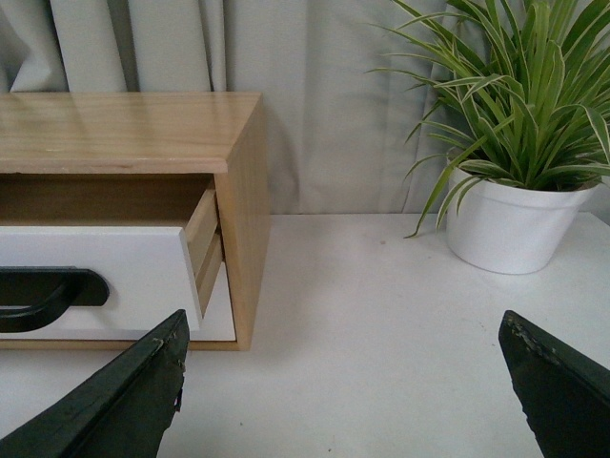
Seen from the camera, the spot at (421, 388) lies further off than the drawer at pixel (114, 267) by about 5.0 inches.
Checking the spot at (152, 351) against the spot at (354, 384), the farther from the camera turns out to be the spot at (354, 384).
Of the spot at (398, 376) and the spot at (458, 230), the more distant from the viewpoint is the spot at (458, 230).
